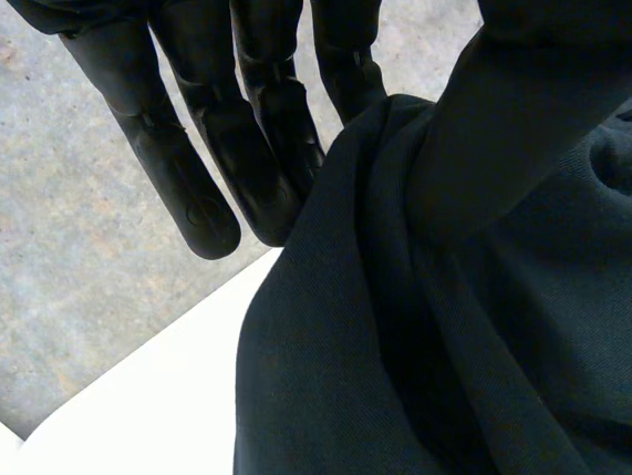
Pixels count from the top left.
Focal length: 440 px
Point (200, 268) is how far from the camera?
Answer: 24.0 inches.
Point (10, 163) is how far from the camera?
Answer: 18.4 inches.
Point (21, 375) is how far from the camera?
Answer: 21.8 inches.
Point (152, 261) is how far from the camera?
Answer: 22.6 inches.
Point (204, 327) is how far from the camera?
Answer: 23.4 inches.
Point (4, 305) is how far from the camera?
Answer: 20.2 inches.
